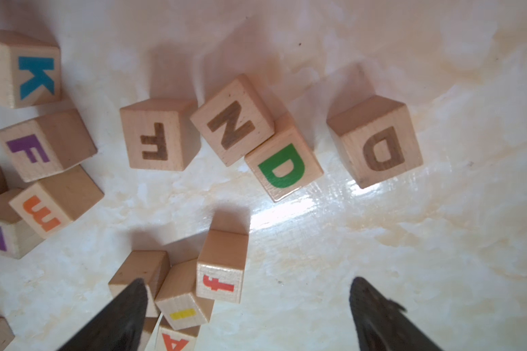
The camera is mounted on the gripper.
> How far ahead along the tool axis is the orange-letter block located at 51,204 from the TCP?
4.6cm
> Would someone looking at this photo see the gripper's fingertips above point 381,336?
yes
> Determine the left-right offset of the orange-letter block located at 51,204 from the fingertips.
left: 11.4cm
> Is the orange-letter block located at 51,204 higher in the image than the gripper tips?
yes
